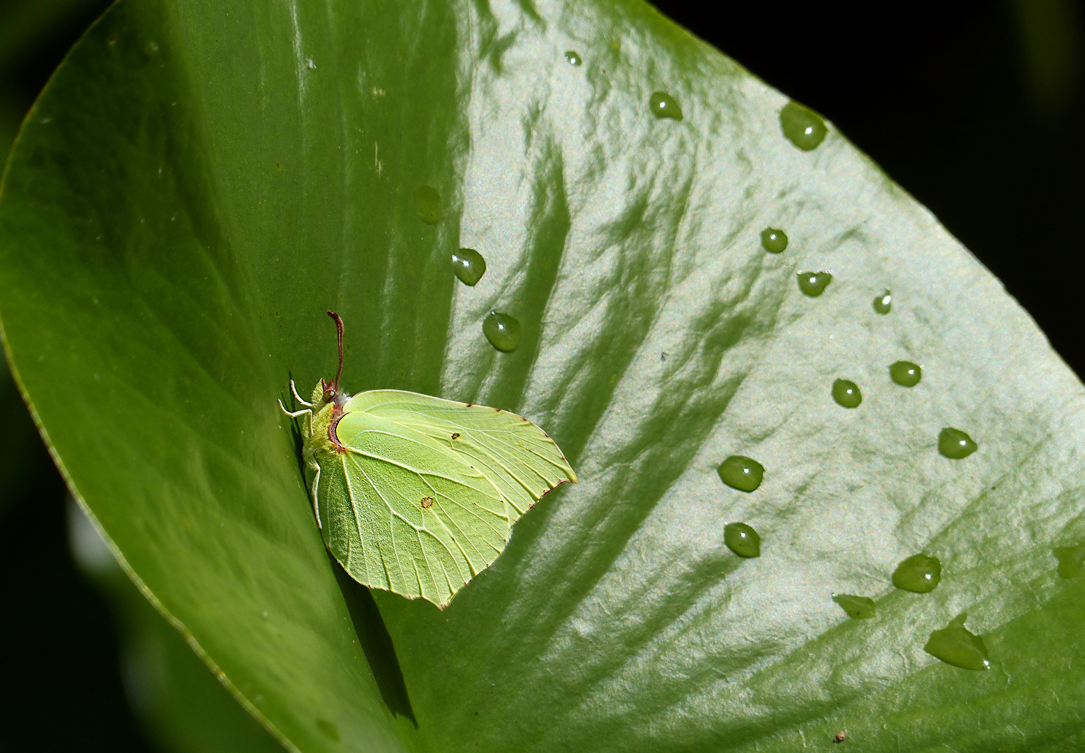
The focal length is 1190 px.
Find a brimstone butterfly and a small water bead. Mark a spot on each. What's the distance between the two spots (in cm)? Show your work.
Brimstone butterfly: pixel (418, 483), depth ≈ 15.1 cm
Small water bead: pixel (958, 645), depth ≈ 13.2 cm
Gap across the image ≈ 6.4 cm
Depth gap = 15.1 - 13.2 = 1.9 cm
Straight-line distance = sqrt(gap across the image^2 + depth gap^2) = sqrt(6.4^2 + 1.9^2) = 6.7 cm
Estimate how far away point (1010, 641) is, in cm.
13.2
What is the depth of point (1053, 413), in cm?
14.1
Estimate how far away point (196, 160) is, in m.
0.117
